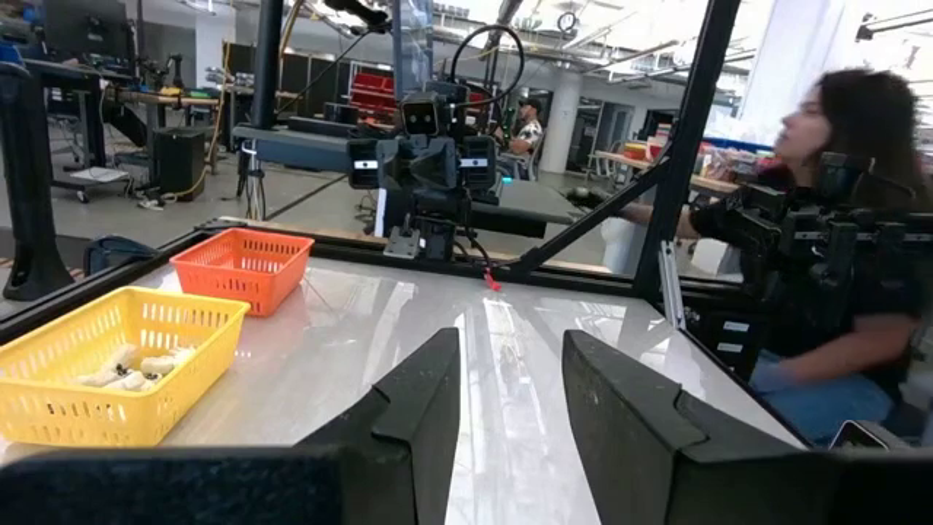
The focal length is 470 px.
From the gripper's perspective, how far above or below its aim is the yellow basket at (60, 413)? Use m. Round it. Answer in a sentence.
Nudge it 0.13 m down.
With 0.31 m more along my pointing direction, would I still be short of the yellow basket at (60, 413)?
No
How far sideways must you move the gripper to be aligned with the yellow basket at (60, 413)? Use m. Round it. Tell me briefly.
For the yellow basket at (60, 413): 0.26 m left.
